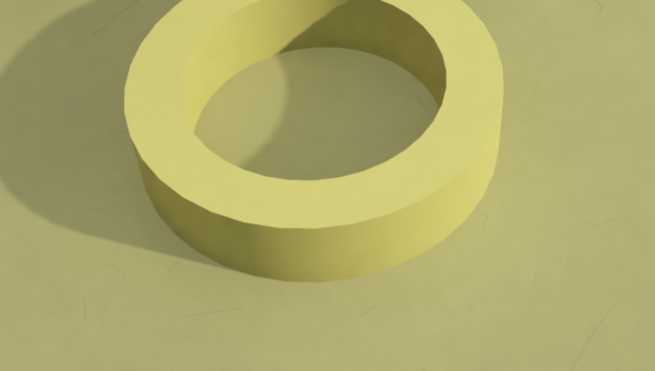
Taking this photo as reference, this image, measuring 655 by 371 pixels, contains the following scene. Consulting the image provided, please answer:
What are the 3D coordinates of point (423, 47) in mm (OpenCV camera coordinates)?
(29, -41, 341)

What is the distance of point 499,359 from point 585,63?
11.1 cm

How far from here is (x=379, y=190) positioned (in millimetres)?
295

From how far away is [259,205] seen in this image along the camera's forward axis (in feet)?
0.97

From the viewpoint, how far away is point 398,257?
12.08 inches

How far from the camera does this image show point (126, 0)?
38.6cm

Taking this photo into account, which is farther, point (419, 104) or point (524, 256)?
point (419, 104)

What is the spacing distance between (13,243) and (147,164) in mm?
49

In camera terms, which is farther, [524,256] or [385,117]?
[385,117]

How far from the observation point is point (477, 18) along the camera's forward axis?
1.099 ft

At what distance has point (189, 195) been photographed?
298mm

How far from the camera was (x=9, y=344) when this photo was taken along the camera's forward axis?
30.0 centimetres

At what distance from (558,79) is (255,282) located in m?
0.12

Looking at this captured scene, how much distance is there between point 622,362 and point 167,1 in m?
0.19

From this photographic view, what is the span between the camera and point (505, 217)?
318 millimetres

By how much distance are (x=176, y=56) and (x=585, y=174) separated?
123mm

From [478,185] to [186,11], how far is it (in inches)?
4.09

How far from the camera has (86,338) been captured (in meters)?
0.30

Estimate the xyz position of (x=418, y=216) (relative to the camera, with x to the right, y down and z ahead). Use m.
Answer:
(0.024, 0.008, 0.297)

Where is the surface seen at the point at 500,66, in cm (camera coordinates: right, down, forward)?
(4.9, -3.4, 32.2)
